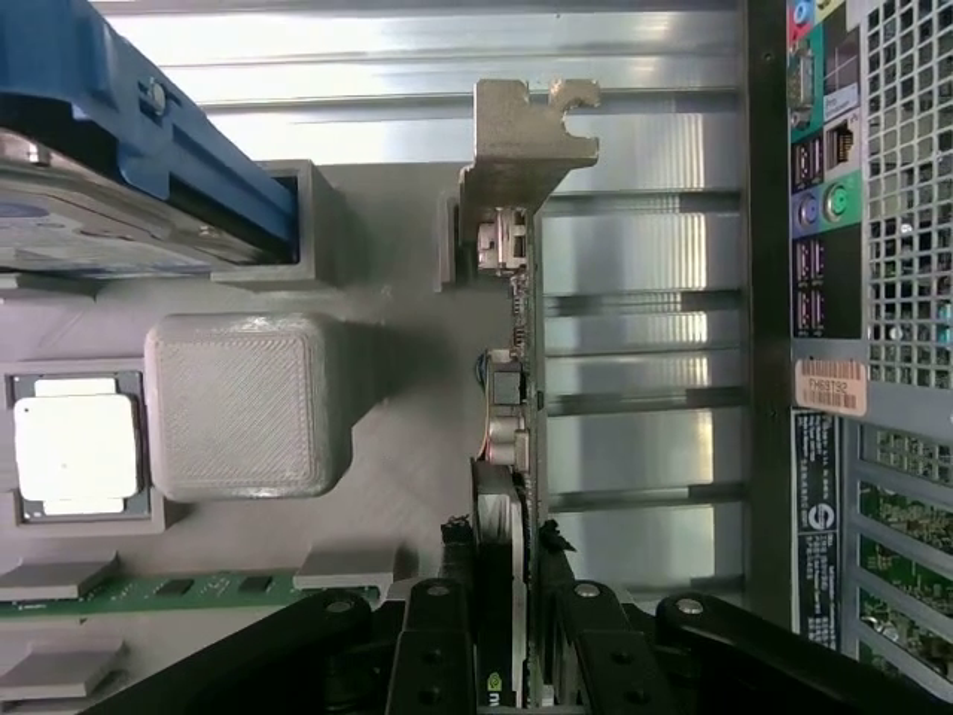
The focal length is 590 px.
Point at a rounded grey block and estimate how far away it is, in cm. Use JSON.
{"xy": [247, 404], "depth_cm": 8.7}
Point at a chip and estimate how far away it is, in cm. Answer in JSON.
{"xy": [76, 446], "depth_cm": 20.8}
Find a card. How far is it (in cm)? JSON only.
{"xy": [515, 374], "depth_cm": 15.1}
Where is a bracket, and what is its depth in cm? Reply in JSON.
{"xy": [524, 148], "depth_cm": 10.6}
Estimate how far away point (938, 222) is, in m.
0.155
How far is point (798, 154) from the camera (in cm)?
21.3
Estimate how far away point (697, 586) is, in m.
0.244
